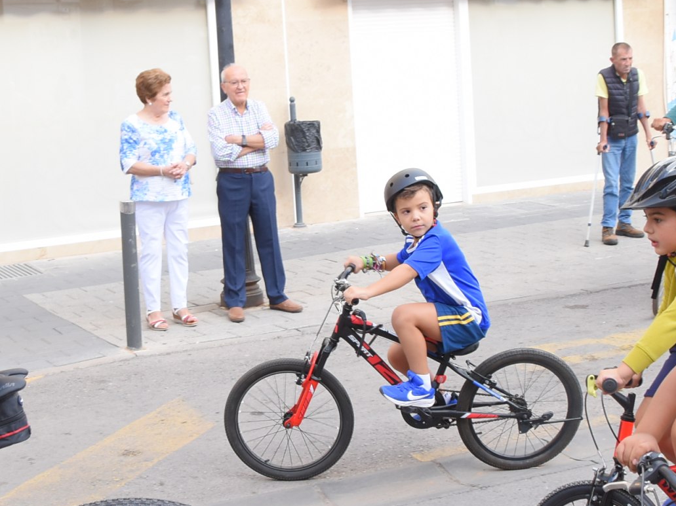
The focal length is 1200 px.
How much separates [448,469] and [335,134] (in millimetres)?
8300

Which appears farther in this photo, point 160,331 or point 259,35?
point 259,35

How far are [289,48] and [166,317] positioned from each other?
5.03m

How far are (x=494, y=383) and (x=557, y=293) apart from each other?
4.18m

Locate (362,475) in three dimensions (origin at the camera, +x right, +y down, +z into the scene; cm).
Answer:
(11, 102, 553)

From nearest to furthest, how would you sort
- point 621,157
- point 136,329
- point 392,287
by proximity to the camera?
point 392,287
point 136,329
point 621,157

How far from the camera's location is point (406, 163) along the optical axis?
14355mm

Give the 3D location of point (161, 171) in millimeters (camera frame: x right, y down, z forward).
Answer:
(-1284, -592, 8654)

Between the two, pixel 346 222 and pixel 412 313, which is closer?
pixel 412 313

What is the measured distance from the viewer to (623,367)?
367 cm

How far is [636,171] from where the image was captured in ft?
50.2

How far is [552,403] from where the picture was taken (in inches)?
216

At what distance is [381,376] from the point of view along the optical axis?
551 cm

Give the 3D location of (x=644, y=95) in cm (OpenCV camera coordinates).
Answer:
(396, -205, 1559)

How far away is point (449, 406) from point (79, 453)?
198 cm

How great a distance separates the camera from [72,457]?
6.02m

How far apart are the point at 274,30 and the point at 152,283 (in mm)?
4984

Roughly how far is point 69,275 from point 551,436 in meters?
6.64

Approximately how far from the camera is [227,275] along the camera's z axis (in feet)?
29.8

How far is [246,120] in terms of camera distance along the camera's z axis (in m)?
8.87

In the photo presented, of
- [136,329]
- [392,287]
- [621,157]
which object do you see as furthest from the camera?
[621,157]

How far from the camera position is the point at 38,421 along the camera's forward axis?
669 centimetres

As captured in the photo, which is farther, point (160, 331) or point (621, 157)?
point (621, 157)
